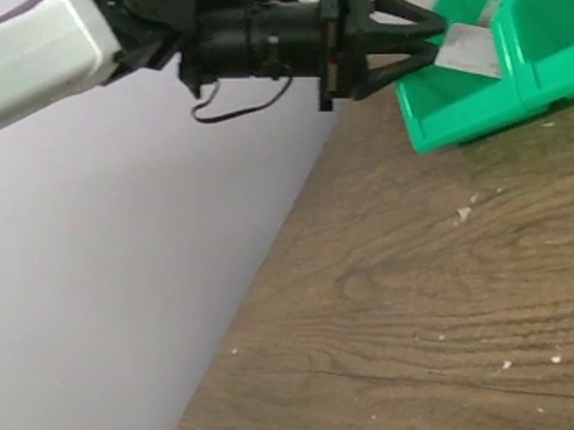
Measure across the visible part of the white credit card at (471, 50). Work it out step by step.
Actual size: about 3.9 cm
Edge pixels: (467, 72), (476, 27)
Size in the image = sqrt((476 - 467)^2 + (72 - 27)^2) = 46 px
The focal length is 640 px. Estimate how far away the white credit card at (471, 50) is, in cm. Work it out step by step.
Depth = focal length * actual size / size in the image = 640 * 3.9 / 46 = 54.3 cm
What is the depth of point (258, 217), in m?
0.87
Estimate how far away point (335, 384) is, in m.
0.51
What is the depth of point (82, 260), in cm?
75.2
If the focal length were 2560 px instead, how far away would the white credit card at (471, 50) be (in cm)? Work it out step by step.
Depth = focal length * actual size / size in the image = 2560 * 3.9 / 46 = 217.0 cm
